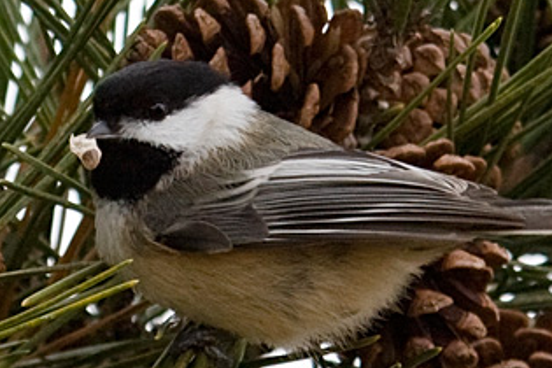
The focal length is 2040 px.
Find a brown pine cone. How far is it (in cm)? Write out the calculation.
Position in the image: (272, 51)
Opposite edges: (155, 13), (360, 81)
Size in the image = √((360 − 155)² + (81 − 13)²) = 216 px
Physical size ≈ 4.3 cm
Distance = focal length × physical size ÷ size in the image = 2040 × 4.3 ÷ 216 = 40.6 cm
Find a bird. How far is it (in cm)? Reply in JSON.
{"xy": [281, 212], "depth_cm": 46.6}
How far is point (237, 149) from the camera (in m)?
0.48
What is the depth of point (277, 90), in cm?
41.2
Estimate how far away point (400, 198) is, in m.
0.43
